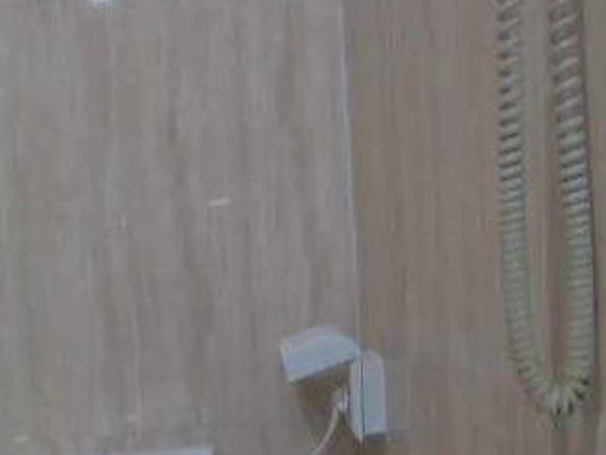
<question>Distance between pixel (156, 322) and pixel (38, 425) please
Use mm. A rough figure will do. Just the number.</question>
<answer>217</answer>
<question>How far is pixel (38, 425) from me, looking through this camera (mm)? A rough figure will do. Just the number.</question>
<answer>857</answer>
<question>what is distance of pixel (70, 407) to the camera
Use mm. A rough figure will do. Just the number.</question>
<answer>866</answer>
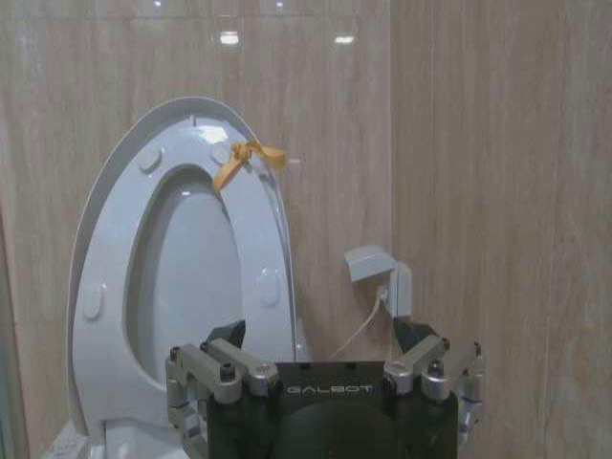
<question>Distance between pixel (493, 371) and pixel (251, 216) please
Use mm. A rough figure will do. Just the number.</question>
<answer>433</answer>
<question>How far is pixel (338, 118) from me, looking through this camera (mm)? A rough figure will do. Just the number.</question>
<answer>883</answer>
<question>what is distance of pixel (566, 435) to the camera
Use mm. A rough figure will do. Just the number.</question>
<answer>345</answer>
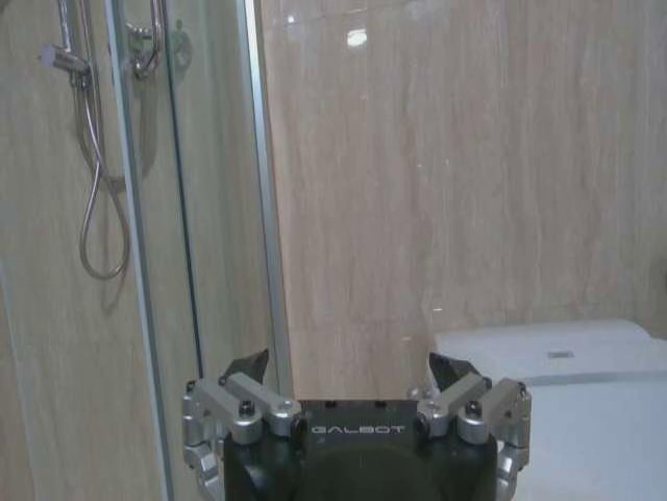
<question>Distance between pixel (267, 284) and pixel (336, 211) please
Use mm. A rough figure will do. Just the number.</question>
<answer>231</answer>
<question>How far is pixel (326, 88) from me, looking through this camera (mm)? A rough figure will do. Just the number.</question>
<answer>881</answer>
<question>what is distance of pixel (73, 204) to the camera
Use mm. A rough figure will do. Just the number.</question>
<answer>954</answer>
